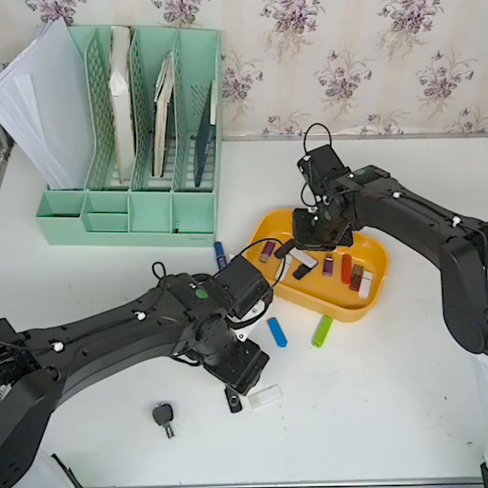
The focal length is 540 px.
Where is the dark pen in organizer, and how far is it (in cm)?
(197, 174), 112.2 cm
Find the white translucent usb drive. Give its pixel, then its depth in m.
(267, 394), 0.867 m
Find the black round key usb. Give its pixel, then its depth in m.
(162, 414), 0.815 m
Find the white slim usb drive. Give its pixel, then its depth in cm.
(309, 384), 88.2 cm
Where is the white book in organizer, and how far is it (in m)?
(125, 163), 1.075 m
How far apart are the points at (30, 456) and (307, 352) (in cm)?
54.7
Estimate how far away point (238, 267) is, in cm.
70.2
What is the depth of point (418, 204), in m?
0.669
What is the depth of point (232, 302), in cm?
67.3
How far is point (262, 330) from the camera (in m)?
0.939
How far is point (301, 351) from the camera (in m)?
0.915
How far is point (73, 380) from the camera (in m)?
0.468
